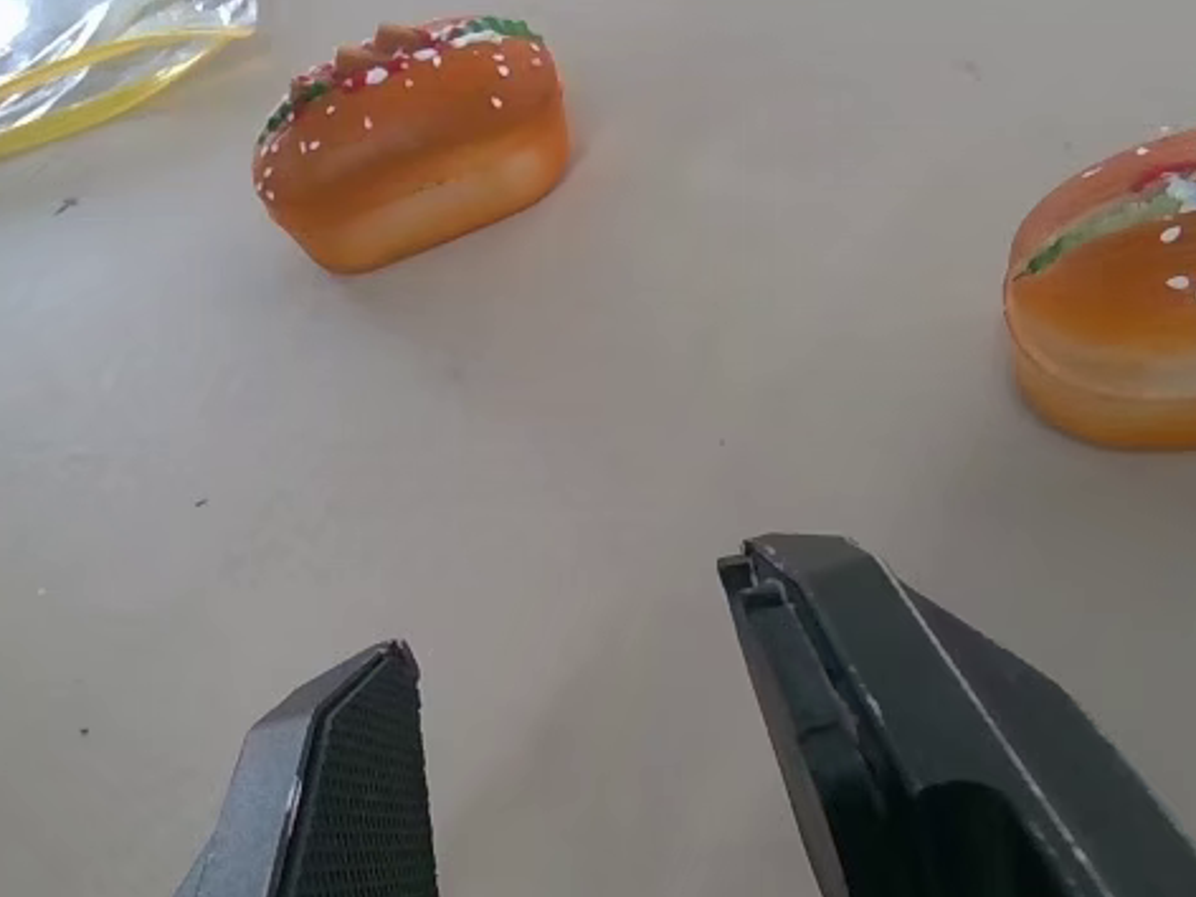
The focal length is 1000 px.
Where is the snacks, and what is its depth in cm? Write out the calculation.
Location: (414, 145)
Endpoints: (260, 196), (559, 77)
Size in pixels = √((559 - 260)² + (196 - 77)²) = 322 px
Actual size ≈ 7.3 cm
Distance from the camera = focal length · actual size / size in pixels = 1000 · 7.3 / 322 = 22.7 cm
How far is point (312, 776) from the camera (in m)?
0.074
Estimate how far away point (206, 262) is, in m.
0.259
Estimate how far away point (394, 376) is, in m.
0.219
